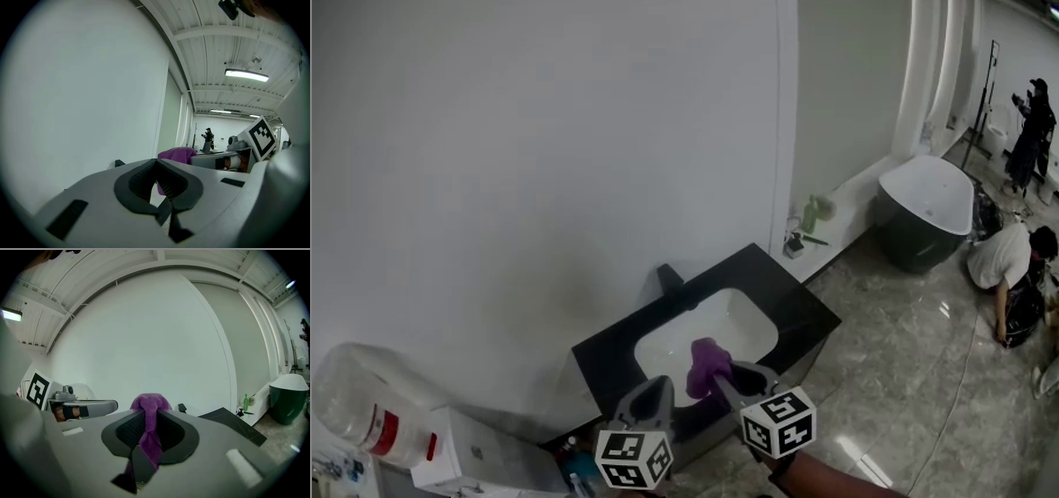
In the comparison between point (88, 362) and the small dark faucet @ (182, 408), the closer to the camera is the small dark faucet @ (182, 408).
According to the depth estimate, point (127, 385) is 65.0 cm from the camera.
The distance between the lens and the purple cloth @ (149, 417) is 9.5 cm.
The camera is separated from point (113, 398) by 67.0 cm.
